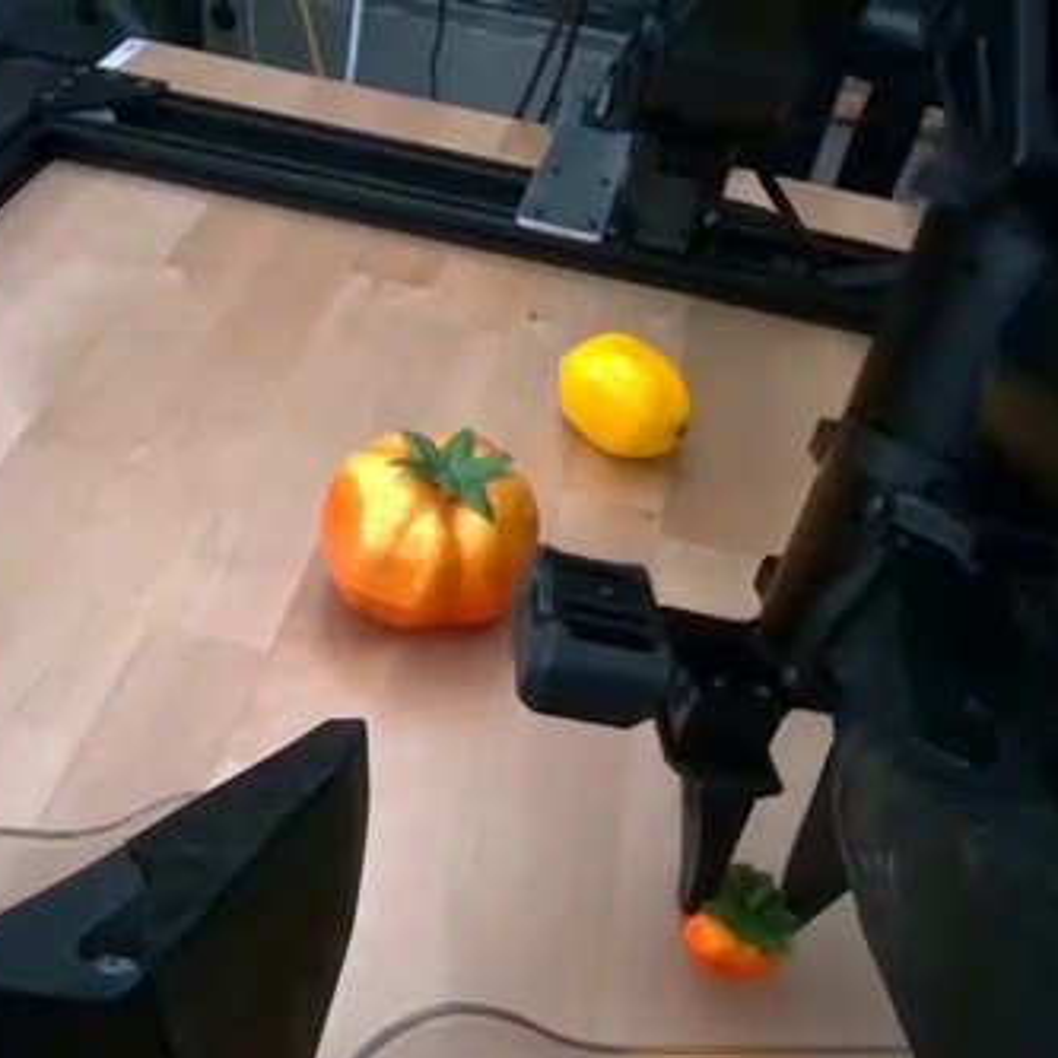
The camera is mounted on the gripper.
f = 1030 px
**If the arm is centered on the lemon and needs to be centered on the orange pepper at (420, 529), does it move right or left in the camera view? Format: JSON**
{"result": "left"}

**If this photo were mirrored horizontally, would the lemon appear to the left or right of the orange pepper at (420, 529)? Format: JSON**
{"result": "left"}

